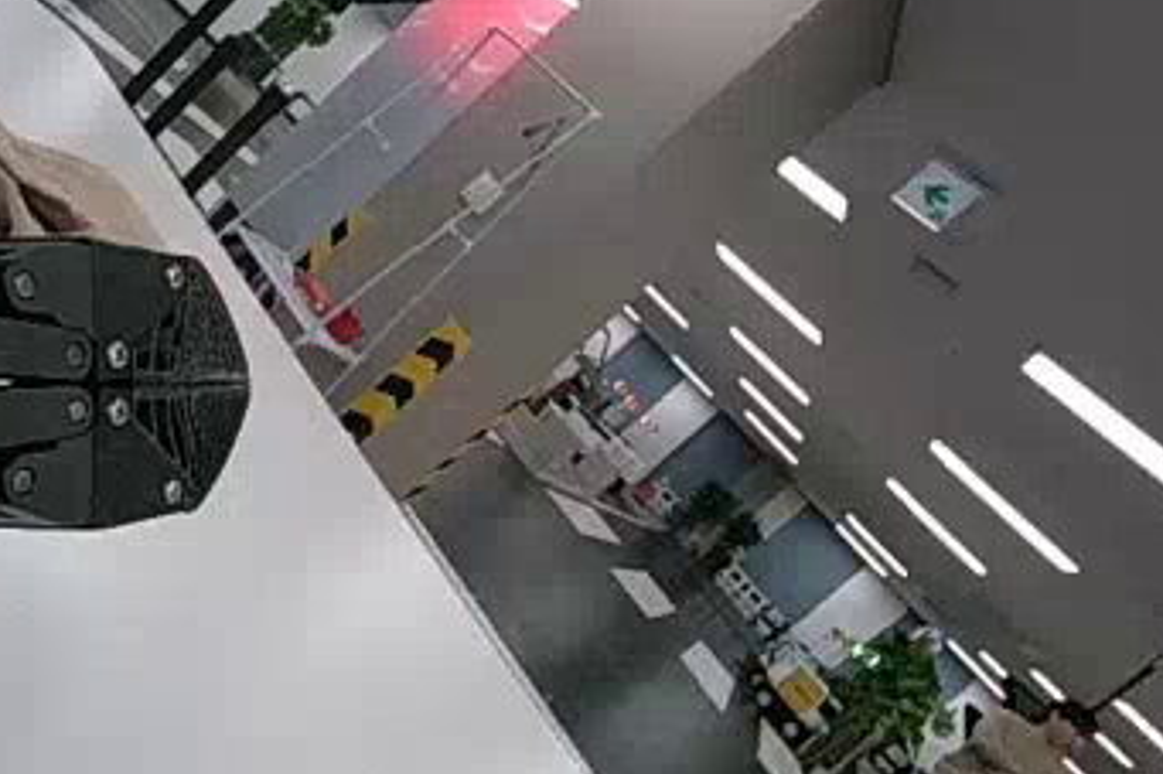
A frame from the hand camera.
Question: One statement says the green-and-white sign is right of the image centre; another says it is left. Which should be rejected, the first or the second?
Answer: The second

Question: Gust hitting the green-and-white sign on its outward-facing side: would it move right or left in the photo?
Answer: Left

